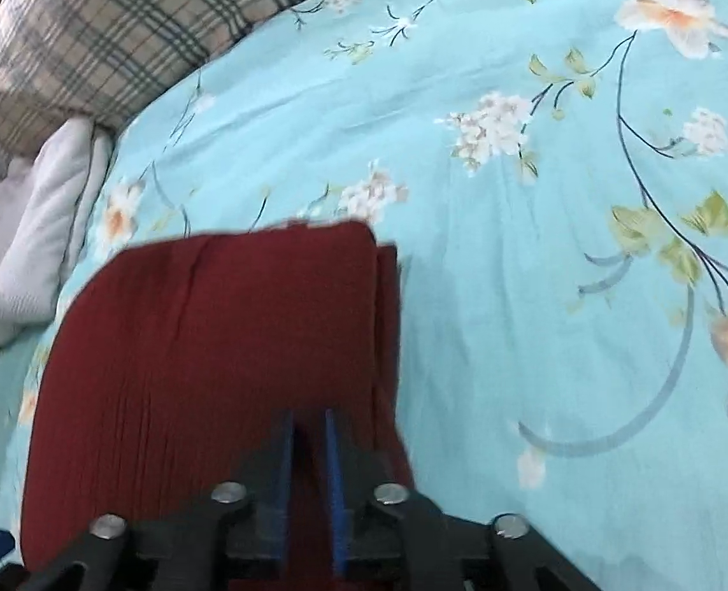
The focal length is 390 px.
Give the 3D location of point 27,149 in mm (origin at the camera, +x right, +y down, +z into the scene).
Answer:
(-613, -292, 490)

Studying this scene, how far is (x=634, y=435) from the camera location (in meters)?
0.110

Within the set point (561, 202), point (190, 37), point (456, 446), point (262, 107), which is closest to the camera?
point (456, 446)

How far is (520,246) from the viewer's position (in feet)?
0.589

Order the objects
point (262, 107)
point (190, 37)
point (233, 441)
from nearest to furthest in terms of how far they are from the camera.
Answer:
point (233, 441) < point (262, 107) < point (190, 37)

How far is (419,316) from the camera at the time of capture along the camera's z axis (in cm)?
18.0

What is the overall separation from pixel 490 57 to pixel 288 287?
22.6cm

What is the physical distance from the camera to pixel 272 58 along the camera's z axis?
34.6cm

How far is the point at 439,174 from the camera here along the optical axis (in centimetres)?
22.0

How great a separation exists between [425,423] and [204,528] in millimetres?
111

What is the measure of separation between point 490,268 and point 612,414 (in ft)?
0.289

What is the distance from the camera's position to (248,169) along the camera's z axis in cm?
30.0

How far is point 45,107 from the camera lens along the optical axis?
41.2cm

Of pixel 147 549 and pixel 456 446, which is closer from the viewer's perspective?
pixel 147 549

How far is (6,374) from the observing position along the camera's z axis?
37.9cm

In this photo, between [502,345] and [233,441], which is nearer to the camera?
[233,441]

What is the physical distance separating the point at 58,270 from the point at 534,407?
521mm

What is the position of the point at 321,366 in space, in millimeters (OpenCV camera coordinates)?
(-14, 24, 131)

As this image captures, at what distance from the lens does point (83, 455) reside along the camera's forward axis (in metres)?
0.132

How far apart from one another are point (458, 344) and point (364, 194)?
0.375 ft

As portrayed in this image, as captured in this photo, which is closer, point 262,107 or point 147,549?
point 147,549

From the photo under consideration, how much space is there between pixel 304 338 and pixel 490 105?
0.199 meters

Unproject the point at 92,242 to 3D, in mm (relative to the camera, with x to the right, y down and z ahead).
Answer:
(-327, -70, 391)
